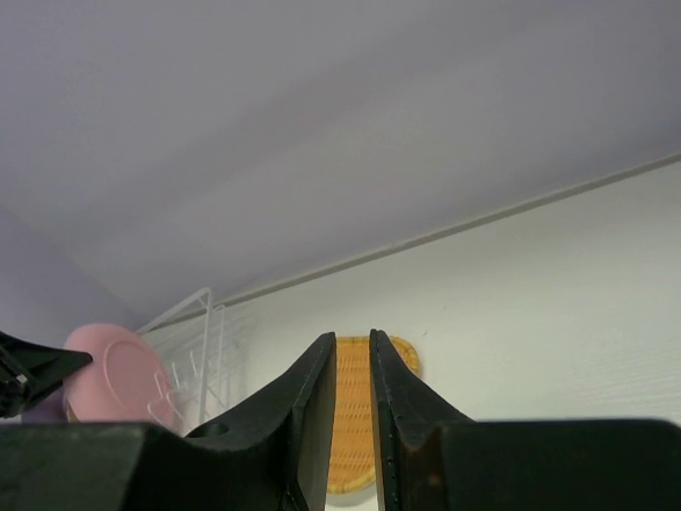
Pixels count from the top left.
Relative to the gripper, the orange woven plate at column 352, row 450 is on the left.
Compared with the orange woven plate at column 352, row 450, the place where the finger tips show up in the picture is higher.
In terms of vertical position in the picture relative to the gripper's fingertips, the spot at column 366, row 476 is further down.
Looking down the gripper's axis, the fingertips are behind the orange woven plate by 96 millimetres.
